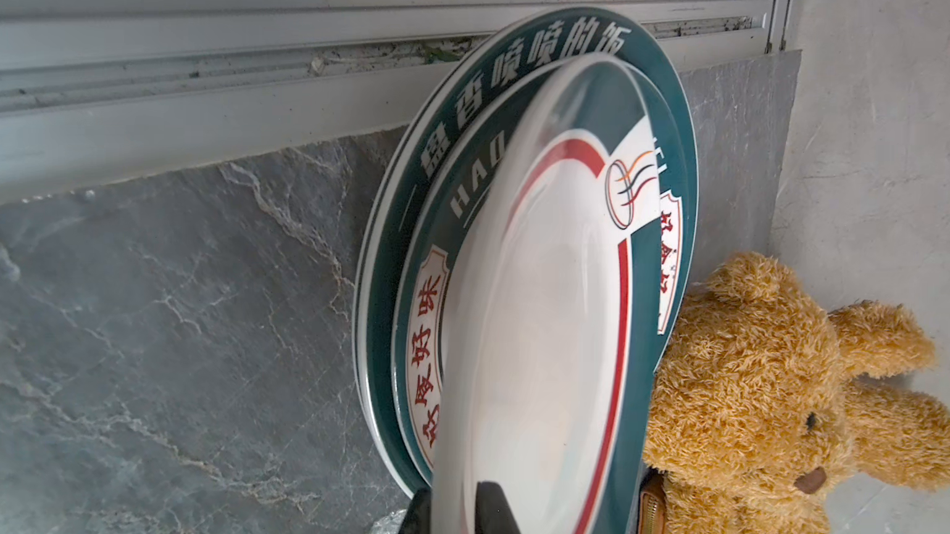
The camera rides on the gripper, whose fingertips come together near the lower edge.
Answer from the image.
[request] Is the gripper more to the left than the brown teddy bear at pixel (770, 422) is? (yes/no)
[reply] Yes
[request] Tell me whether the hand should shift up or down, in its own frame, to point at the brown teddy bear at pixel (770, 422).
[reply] Down
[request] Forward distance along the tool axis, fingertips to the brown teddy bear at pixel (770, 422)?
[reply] About 9.9 cm
